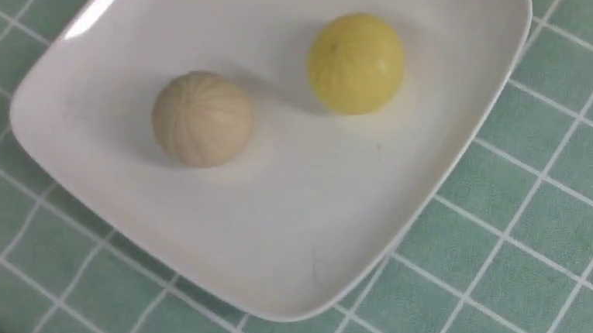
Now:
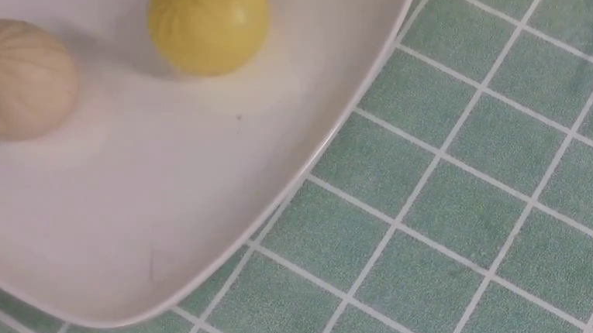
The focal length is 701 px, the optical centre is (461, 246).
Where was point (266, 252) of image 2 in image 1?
[400, 259]
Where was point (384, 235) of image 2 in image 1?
[495, 246]
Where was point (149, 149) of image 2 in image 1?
[307, 173]
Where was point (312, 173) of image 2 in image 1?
[436, 193]
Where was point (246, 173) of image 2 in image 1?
[383, 194]
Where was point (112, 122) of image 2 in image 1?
[277, 150]
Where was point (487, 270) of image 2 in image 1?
[579, 277]
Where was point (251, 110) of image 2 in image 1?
[386, 139]
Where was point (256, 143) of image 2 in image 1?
[391, 168]
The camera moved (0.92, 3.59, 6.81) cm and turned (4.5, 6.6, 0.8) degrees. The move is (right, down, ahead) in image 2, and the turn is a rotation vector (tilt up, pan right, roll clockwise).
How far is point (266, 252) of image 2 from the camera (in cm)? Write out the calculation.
In image 1: (400, 259)
Lens distortion: small
Without the rotation = (400, 259) rotated by (-4.5, -6.6, -0.8) degrees = (318, 316)
Shift in y = 316 − 252 = 64 px
Pixels from centre = 316 − 246 = 70 px
Depth = (focal length × move down − pixels from centre × move ahead) / shift = (701 × 3.59 − 70 × 6.81) / 64 = (2516.59 − 476.7) / 64 = 2039.89 / 64 = 31.9 cm
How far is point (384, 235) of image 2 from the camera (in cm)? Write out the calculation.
In image 1: (495, 246)
Lens distortion: small
Without the rotation = (495, 246) rotated by (-4.5, -6.6, -0.8) degrees = (414, 301)
Shift in y = 301 − 235 = 66 px
Pixels from centre = 301 − 246 = 55 px
Depth = (focal length × move down − pixels from centre × move ahead) / shift = (701 × 3.59 − 55 × 6.81) / 66 = (2516.59 − 374.55) / 66 = 2142.04 / 66 = 32.5 cm
